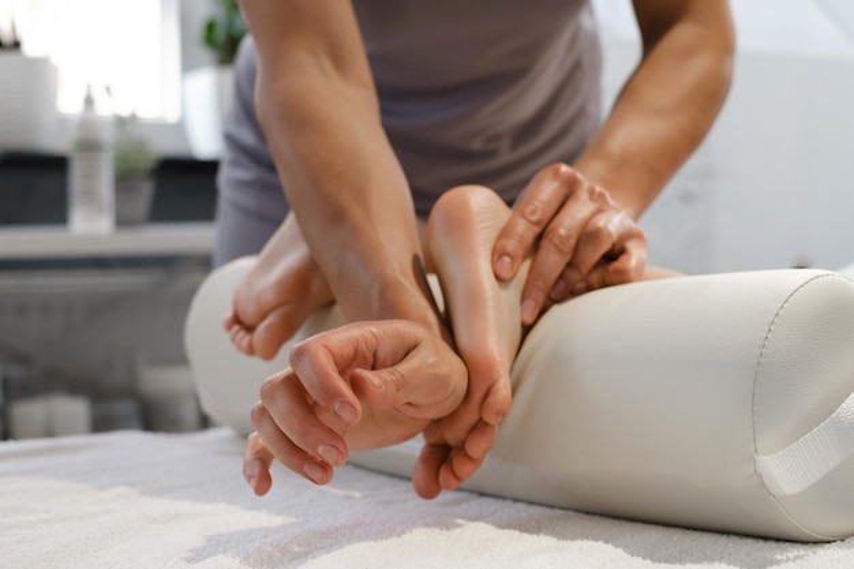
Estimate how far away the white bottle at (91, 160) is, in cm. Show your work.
Edges: (88, 88), (87, 233)
Physical span ≈ 30.7 cm
Apparent span = √((88 - 87)² + (233 - 88)²) = 145 px
Focal length ≈ 1170 px
Distance = focal length · physical span / apparent span = 1170 · 30.7 / 145 = 247.7 cm
